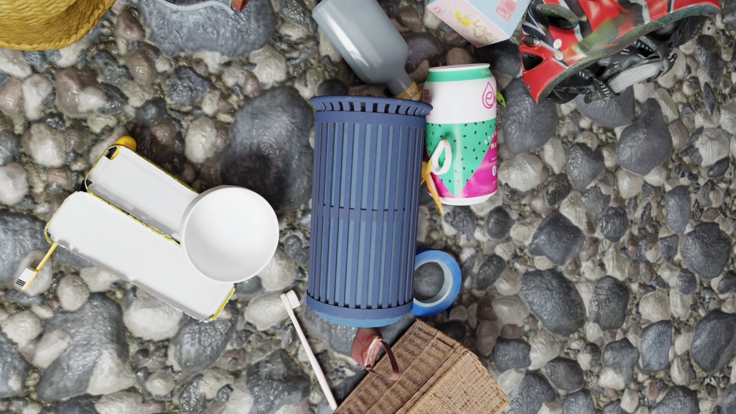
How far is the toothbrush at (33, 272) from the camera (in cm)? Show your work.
Opposite edges: (130, 136), (15, 283)
Physical size across the line of sight ≈ 20.1 cm
Size in the image = √((130 − 15)² + (283 − 136)²) = 187 px
Focal length ≈ 530 px
Distance = focal length × physical size ÷ size in the image = 530 × 20.1 ÷ 187 = 57.0 cm
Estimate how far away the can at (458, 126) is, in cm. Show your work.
Opposite edges: (461, 64), (467, 205)
Physical size across the line of sight ≈ 17.5 cm
Size in the image = √((467 − 461)² + (205 − 64)²) = 141 px
Distance = focal length × physical size ÷ size in the image = 530 × 17.5 ÷ 141 = 65.8 cm
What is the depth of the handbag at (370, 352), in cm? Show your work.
Opposite edges: (360, 327), (394, 380)
Physical size across the line of sight ≈ 7.7 cm
Size in the image = √((394 − 360)² + (380 − 327)²) = 63 px
Distance = focal length × physical size ÷ size in the image = 530 × 7.7 ÷ 63 = 64.8 cm
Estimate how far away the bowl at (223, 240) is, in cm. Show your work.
Opposite edges: (179, 232), (279, 232)
Physical size across the line of sight ≈ 11.0 cm
Size in the image = 279 − 179 = 100 px
Distance = focal length × physical size ÷ size in the image = 530 × 11.0 ÷ 100 = 58.3 cm
